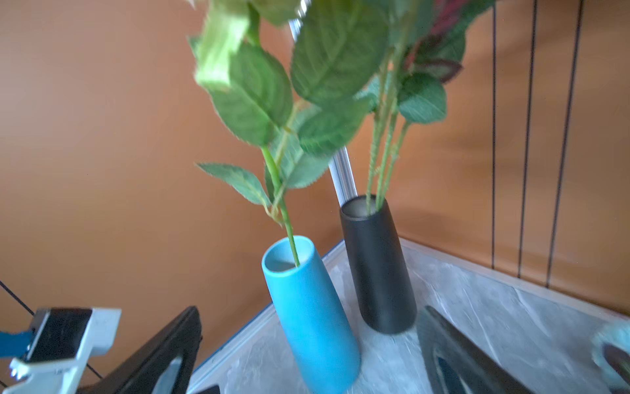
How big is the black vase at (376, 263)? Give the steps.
Physical size ~ 21.9 cm
Endpoints: (360, 195), (394, 333)
Size in pixels = sqrt((394 - 360)**2 + (333 - 195)**2) = 142 px
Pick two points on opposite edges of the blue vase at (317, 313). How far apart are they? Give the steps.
Physical size ~ 8.0 cm
Endpoints: (283, 328), (340, 304)
Size in pixels = sqrt((340 - 283)**2 + (328 - 304)**2) = 62 px
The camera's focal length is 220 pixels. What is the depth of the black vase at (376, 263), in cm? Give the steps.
Distance from the camera = focal length * physical size / size in pixels = 220 * 21.9 / 142 = 33.9 cm
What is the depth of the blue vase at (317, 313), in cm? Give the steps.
Distance from the camera = focal length * physical size / size in pixels = 220 * 8.0 / 62 = 28.4 cm
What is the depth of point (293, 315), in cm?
26.7
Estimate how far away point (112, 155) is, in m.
0.364
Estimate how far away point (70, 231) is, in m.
0.349
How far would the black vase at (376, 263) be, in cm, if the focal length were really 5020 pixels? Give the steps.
Distance from the camera = focal length * physical size / size in pixels = 5020 * 21.9 / 142 = 774.2 cm
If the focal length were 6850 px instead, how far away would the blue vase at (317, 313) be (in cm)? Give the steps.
Distance from the camera = focal length * physical size / size in pixels = 6850 * 8.0 / 62 = 883.9 cm
